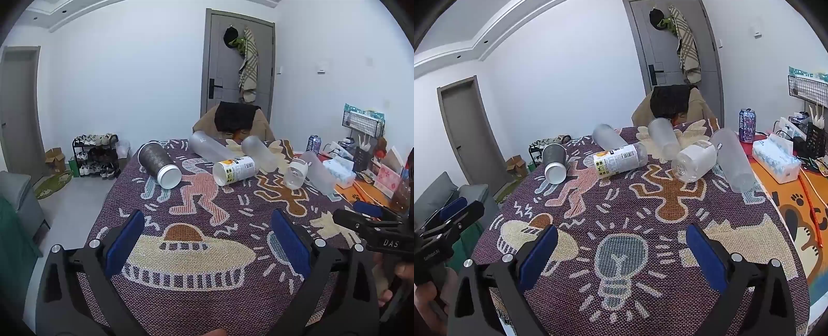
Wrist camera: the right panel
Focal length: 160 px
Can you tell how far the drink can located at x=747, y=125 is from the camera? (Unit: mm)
I'd say 399mm.
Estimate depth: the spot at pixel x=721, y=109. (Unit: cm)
It's roughly 152.5cm from the lens.
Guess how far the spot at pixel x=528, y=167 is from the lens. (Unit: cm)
Its depth is about 218.0cm.
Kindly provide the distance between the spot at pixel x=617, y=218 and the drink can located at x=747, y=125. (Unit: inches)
About 19.5in apart.
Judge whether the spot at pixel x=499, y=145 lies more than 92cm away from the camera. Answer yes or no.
yes
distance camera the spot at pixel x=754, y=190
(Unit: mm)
It's 244mm away.
